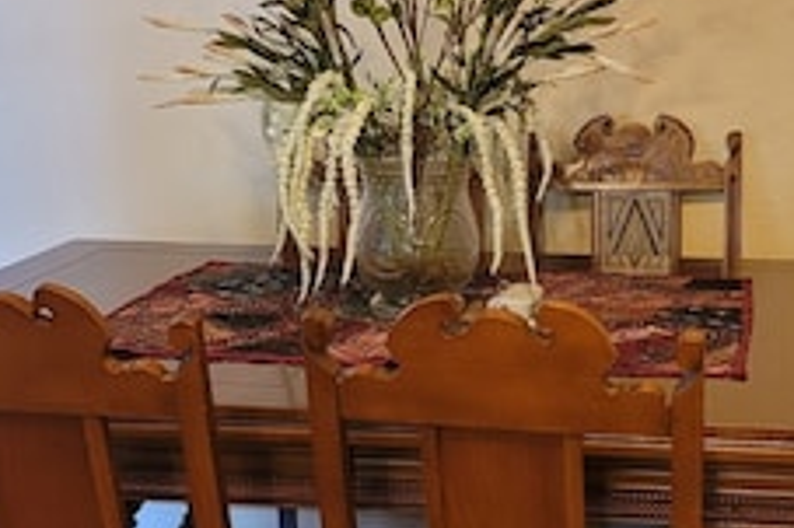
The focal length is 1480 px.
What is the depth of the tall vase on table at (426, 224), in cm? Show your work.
Edges: (419, 152), (418, 297)
Real span ≈ 21.3 cm
Apparent span = √((419 - 418)² + (297 - 152)²) = 145 px
Distance from the camera = focal length × real span / apparent span = 1480 × 21.3 / 145 = 217.4 cm
